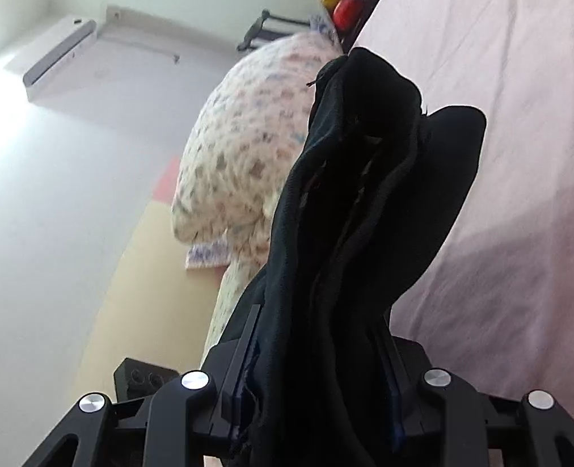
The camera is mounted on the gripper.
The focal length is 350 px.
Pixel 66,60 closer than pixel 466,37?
No
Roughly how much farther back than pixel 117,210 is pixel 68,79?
0.37 m
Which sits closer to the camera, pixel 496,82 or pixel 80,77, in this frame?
Pixel 496,82
